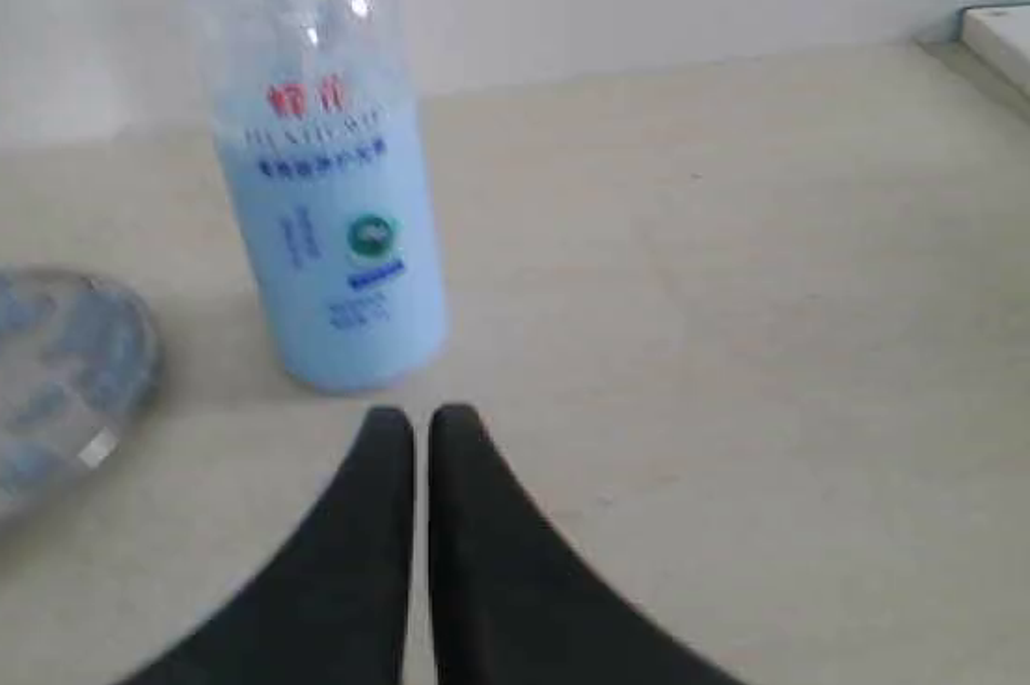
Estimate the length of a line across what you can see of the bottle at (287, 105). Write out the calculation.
True span: about 8.0 cm
Opposite edges: (211, 117), (410, 87)
Apparent span = sqrt((410 - 211)^2 + (117 - 87)^2) = 201 px
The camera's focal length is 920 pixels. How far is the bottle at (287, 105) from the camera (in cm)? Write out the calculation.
Distance from the camera = focal length * true span / apparent span = 920 * 8.0 / 201 = 36.6 cm
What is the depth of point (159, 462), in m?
0.408
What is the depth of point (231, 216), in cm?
59.6
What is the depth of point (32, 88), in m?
0.679
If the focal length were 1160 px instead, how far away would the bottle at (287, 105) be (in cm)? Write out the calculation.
Distance from the camera = focal length * true span / apparent span = 1160 * 8.0 / 201 = 46.2 cm
